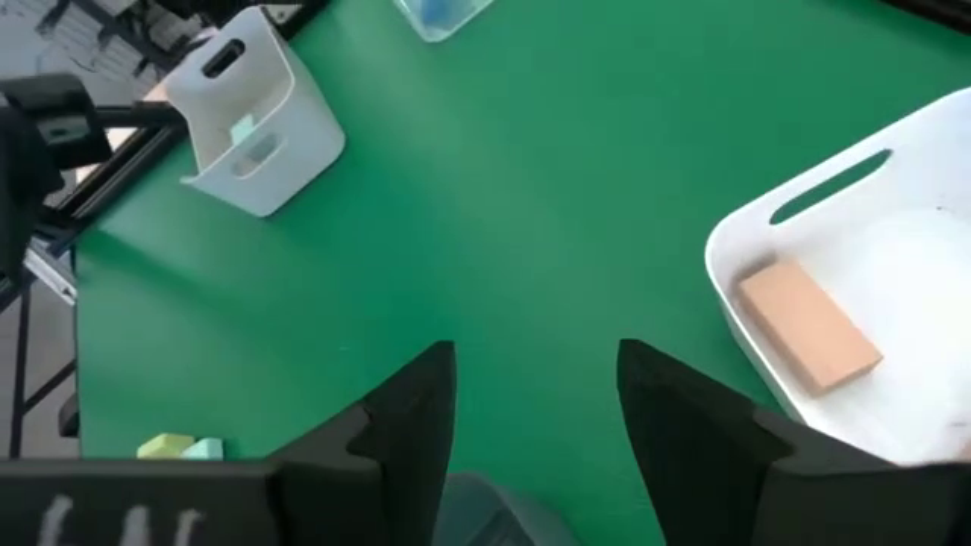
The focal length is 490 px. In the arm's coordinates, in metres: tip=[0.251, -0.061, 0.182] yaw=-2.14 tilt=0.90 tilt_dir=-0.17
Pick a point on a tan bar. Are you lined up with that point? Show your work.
Tan bar: at (807, 325)
Where the gripper would land if lowered straight down: (661, 449)
Offset right in the image: about 0.077 m
Offset up in the image: about 0.050 m
Image right, in the arm's axes = (cos(yaw), sin(yaw)) = (cos(-2.14), sin(-2.14)) = (-0.539, -0.842)
Image up, in the arm's axes = (-sin(yaw), cos(yaw)) = (0.842, -0.539)
Move = offset right * image right + offset up * image up = 0.077 * (-0.539, -0.842) + 0.050 * (0.842, -0.539) = (0.001, -0.092) m
Target = tip + move = (0.251, -0.061) + (0.001, -0.092) = (0.252, -0.153) m
Distance to move = sqrt(0.001^2 + (-0.092)^2) = 0.092 m
Lined up (within 0.02 m)? 0.092 >= 0.02, so no
